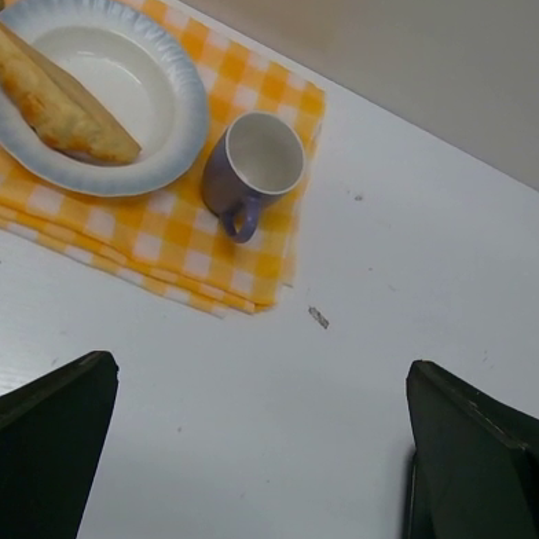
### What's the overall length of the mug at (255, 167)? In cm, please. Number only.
11.1

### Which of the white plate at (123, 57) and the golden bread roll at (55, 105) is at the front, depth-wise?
golden bread roll

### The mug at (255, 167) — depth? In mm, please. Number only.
564

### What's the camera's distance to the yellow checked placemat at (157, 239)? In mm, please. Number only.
527

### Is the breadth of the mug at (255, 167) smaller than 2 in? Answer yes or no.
No.

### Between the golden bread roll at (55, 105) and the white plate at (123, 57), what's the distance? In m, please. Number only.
0.132

